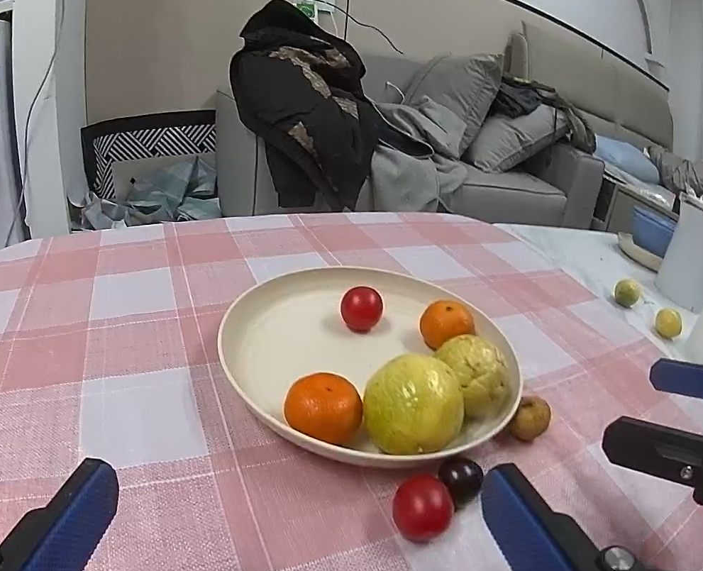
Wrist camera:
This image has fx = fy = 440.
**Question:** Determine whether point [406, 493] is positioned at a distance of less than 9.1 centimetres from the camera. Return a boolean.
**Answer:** False

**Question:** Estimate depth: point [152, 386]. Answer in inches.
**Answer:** ~9.6 inches.

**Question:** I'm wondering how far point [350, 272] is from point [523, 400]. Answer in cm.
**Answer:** ~17.4 centimetres.

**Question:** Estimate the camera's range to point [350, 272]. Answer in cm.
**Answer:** ~35.9 centimetres.

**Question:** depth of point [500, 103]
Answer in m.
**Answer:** ~1.477 metres.

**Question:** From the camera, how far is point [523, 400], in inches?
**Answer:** ~9.7 inches.

